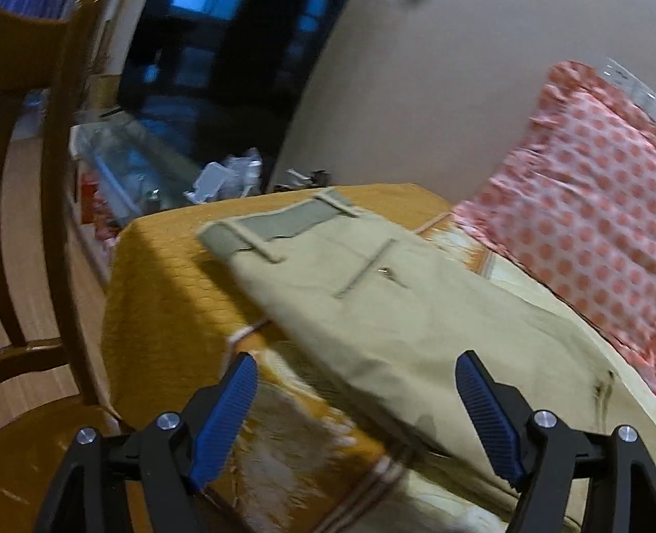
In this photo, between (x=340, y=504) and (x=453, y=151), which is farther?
(x=453, y=151)

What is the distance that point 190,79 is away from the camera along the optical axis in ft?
2.560

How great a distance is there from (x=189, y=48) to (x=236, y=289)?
1001 millimetres

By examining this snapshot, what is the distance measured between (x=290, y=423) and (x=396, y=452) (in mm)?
55

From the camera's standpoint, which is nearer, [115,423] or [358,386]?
[358,386]

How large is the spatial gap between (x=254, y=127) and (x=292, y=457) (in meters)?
0.708

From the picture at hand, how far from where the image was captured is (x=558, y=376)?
225mm

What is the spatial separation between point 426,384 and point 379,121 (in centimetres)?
69.4

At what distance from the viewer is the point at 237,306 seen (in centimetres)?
17.4

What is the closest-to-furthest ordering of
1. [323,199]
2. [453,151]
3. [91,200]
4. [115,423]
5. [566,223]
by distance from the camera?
[323,199] → [115,423] → [566,223] → [453,151] → [91,200]

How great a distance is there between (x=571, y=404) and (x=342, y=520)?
220mm

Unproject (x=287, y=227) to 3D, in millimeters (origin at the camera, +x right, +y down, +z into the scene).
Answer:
(-31, -30, 241)

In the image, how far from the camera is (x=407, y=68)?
2.038ft

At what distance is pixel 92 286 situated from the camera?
70.0 cm

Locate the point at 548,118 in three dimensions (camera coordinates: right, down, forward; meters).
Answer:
(0.431, -0.304, 0.466)

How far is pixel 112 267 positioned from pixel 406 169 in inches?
25.04

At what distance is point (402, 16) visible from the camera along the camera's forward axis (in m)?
0.582

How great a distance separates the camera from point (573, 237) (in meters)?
0.409

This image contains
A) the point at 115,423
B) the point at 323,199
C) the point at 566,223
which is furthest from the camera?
the point at 566,223

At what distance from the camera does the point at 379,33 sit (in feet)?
2.058

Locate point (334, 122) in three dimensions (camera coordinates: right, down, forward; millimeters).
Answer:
(11, -377, 763)

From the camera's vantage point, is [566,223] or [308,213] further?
[566,223]

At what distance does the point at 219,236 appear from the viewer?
184 millimetres
